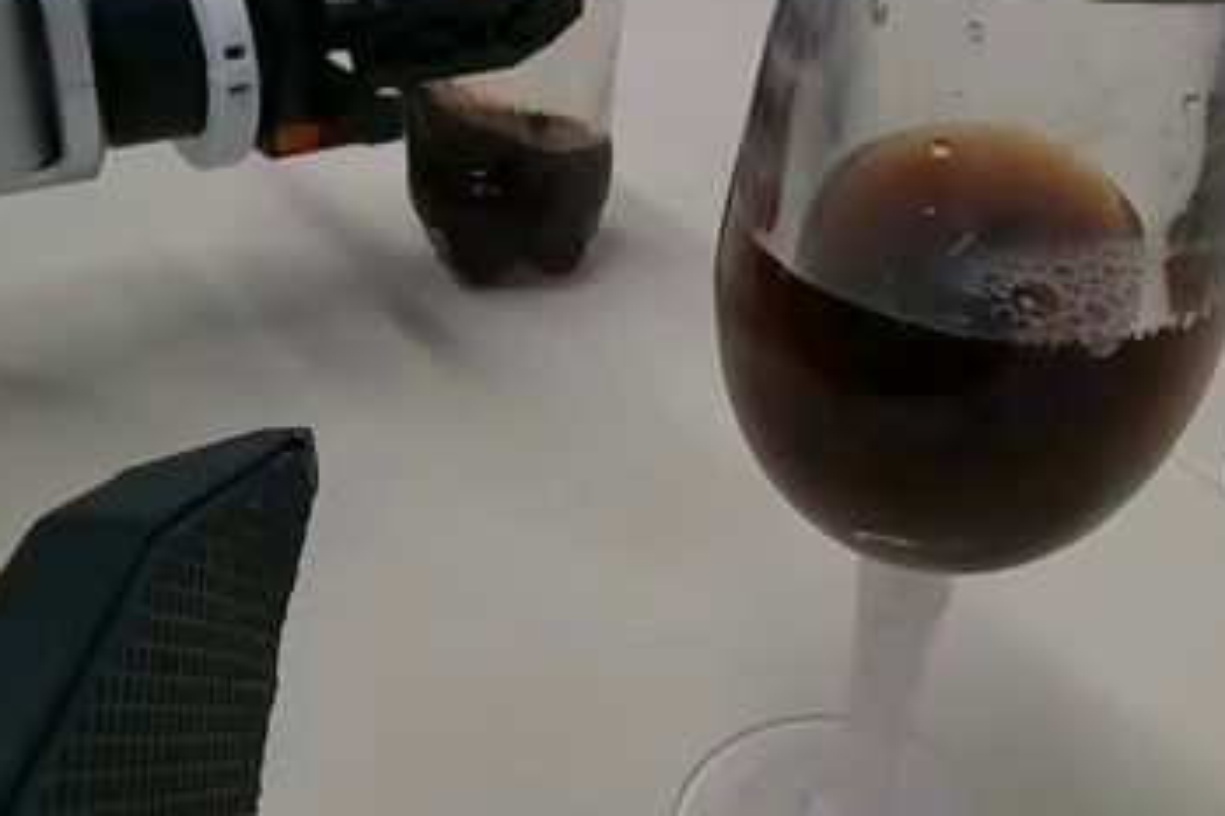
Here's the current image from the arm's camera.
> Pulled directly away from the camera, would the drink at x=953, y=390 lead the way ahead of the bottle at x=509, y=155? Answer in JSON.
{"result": "no"}
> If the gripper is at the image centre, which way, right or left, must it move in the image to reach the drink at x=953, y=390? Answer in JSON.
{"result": "right"}
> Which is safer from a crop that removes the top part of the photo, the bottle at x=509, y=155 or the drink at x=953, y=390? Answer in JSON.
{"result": "the drink"}
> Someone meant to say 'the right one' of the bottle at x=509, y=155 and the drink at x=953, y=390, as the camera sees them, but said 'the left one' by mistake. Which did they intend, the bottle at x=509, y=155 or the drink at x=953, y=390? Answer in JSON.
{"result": "the drink"}
